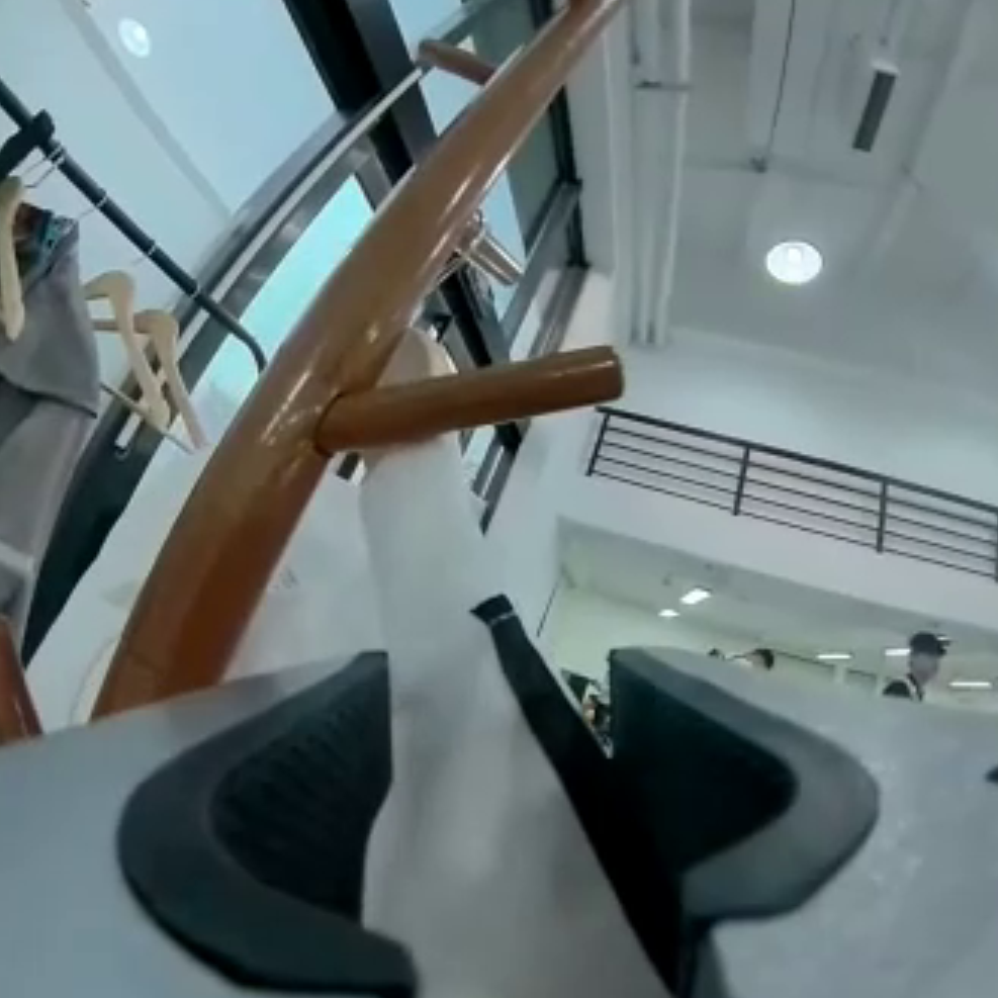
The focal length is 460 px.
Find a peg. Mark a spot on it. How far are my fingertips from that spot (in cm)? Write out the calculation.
Where the fingertips would meet: pixel (537, 644), depth ≈ 11.0 cm
Peg: pixel (462, 392), depth ≈ 13.1 cm
Forward = object depth − fingertip depth = 13.1 − 11.0 = 2.1 cm
Right of the fingertips ≈ -2.0 cm
Down from the fingertips ≈ -6.5 cm
Distance = √(forward² + right² + down²) = √(2.1² + (-2.0)² + (-6.5)²) = 7.1 cm
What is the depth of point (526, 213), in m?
2.92
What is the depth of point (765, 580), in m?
3.98
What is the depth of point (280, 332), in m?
1.27
